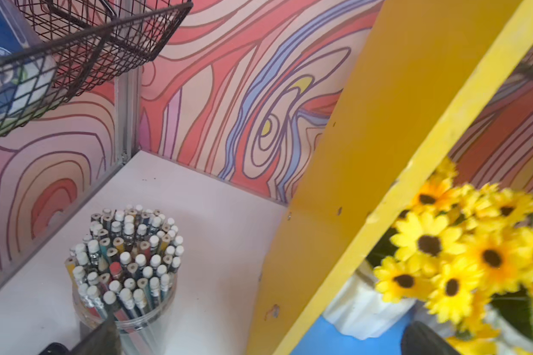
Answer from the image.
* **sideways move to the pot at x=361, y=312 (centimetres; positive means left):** -9.0
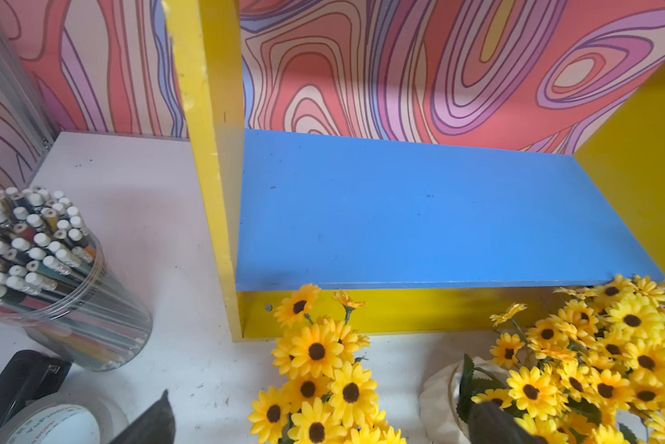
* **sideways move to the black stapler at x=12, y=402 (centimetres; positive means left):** 27.9
